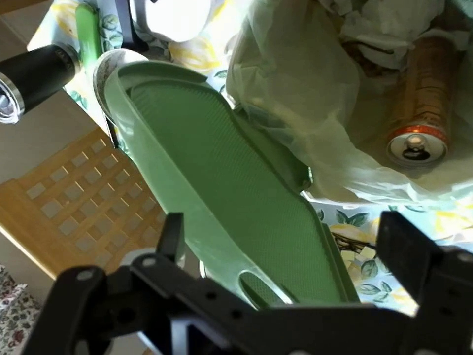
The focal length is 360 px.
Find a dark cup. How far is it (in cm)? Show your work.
Position in the image: (25, 81)
Edges: (17, 55), (36, 106)
Apparent size = √((36 - 17)² + (106 - 55)²) = 54 px
True size ≈ 9.3 cm
Depth = focal length × true size / apparent size = 360 × 9.3 / 54 = 62.0 cm
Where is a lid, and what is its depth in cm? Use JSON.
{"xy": [222, 172], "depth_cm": 27.9}
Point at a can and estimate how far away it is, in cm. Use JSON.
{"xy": [422, 103], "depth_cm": 36.1}
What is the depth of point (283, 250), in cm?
28.8
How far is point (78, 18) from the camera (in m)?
0.628
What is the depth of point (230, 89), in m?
0.344
